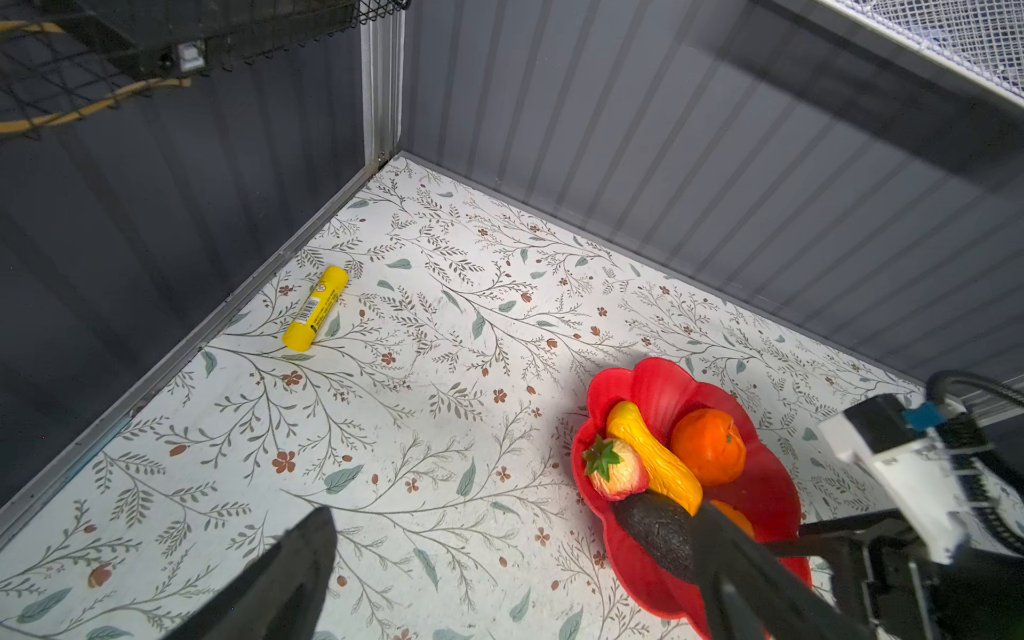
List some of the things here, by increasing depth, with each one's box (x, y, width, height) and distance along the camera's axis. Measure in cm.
dark green avocado: [611, 491, 84, 92]; 32.3 cm
yellow glue stick: [282, 266, 67, 86]; 35.5 cm
yellow squash: [606, 401, 96, 114]; 35.8 cm
orange fruit: [669, 409, 77, 78]; 36.8 cm
red flower-shaped bowl: [571, 358, 240, 280]; 43.3 cm

